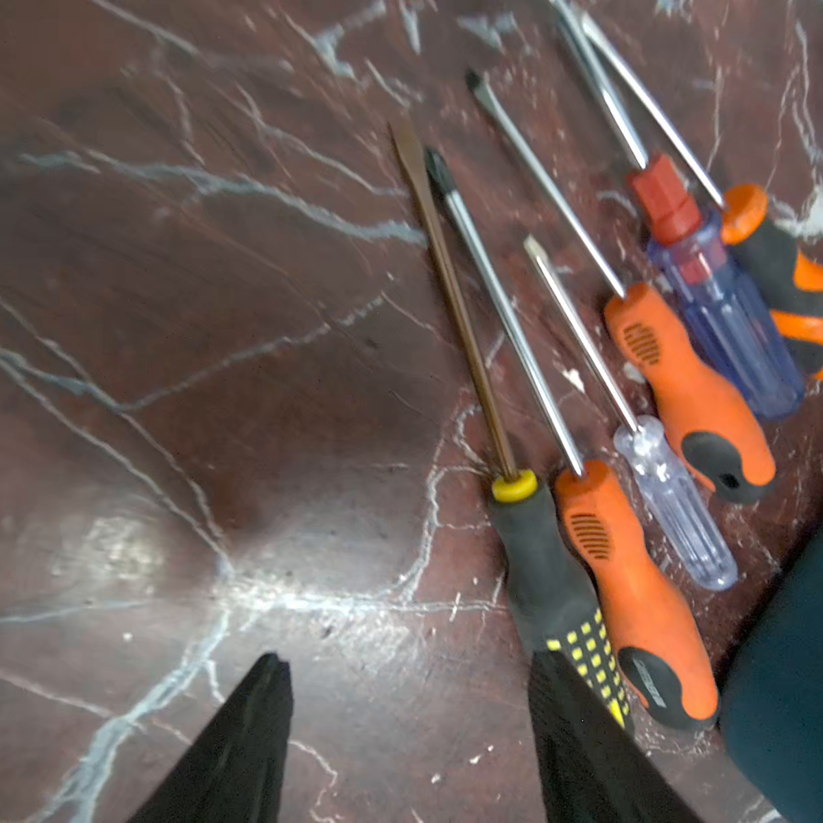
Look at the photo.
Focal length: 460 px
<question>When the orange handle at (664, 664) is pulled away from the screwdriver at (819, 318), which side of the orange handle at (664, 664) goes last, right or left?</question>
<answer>right</answer>
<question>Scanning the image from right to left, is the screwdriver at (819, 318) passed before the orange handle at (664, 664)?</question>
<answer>yes</answer>
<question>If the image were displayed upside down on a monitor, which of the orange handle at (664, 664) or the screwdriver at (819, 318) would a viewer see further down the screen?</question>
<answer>the screwdriver</answer>
